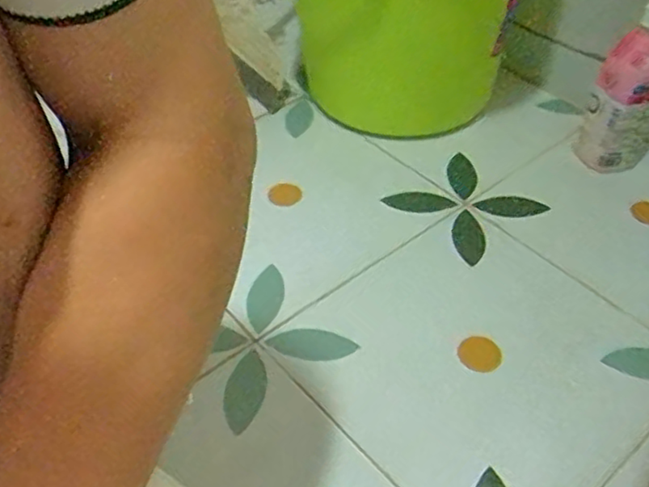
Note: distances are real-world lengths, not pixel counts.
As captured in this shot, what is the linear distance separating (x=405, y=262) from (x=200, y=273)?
1.445 ft

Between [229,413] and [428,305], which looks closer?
[229,413]

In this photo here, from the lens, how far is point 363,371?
0.594 m

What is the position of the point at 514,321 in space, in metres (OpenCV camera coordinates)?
(0.187, 0.077, 0.624)

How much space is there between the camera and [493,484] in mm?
512

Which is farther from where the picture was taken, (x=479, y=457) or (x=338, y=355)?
(x=338, y=355)

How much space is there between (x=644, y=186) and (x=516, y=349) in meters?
0.302

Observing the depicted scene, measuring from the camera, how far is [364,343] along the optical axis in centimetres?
61.6

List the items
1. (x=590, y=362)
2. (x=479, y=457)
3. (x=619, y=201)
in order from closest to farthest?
(x=479, y=457) → (x=590, y=362) → (x=619, y=201)

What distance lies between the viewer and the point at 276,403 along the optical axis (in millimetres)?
564

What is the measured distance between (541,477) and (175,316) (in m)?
0.383

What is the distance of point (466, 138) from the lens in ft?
2.766

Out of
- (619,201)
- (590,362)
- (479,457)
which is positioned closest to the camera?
(479,457)

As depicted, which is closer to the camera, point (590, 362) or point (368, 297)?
point (590, 362)

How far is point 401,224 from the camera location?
719mm

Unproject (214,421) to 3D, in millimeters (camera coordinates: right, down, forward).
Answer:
(-93, 151, 541)

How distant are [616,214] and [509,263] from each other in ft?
0.520

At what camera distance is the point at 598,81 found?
0.775 m

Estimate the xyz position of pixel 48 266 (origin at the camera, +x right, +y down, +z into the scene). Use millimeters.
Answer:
(-99, 8, 232)

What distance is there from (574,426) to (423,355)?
146mm

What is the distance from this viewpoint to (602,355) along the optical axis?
23.42 inches

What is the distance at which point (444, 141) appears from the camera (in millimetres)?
836

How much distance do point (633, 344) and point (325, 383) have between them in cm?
29.5
